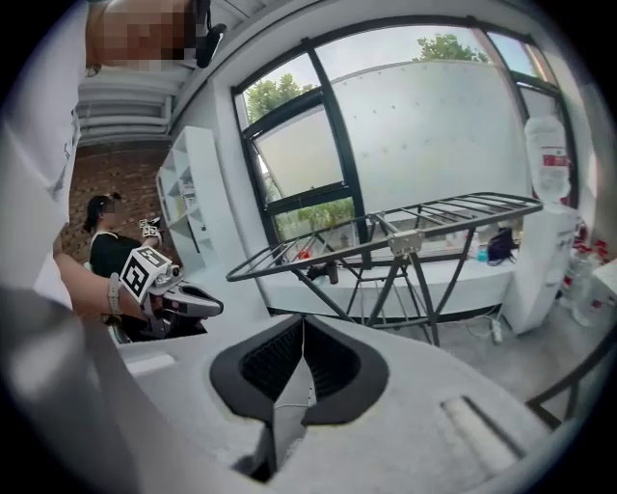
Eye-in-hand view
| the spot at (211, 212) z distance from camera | 99.3 cm |
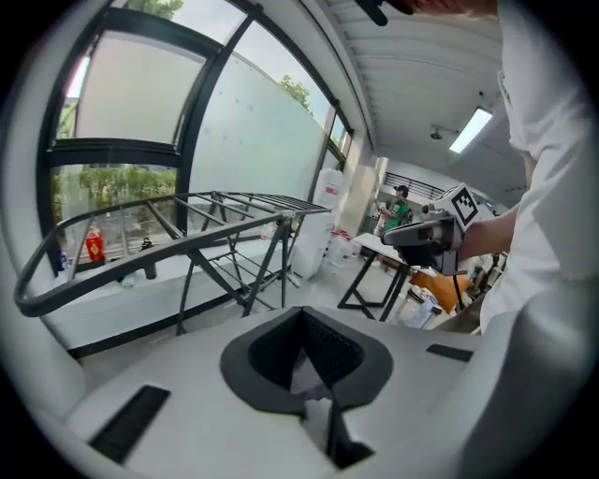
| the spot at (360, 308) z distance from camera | 137.4 cm |
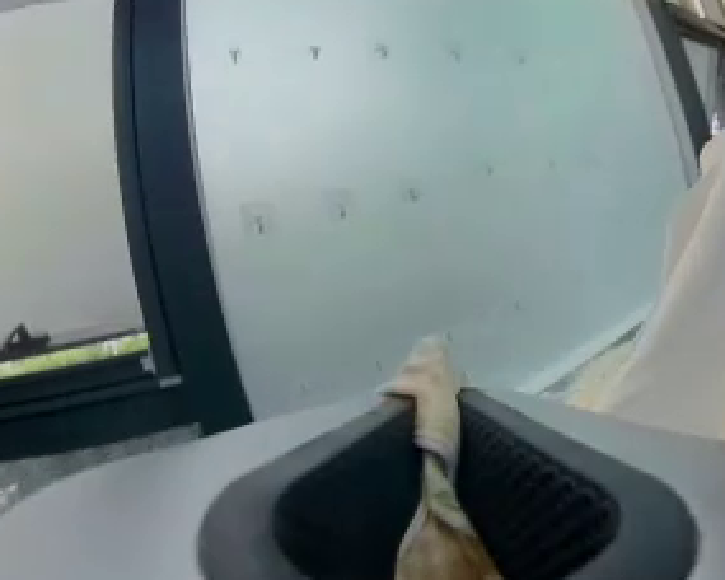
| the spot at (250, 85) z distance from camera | 62.6 cm |
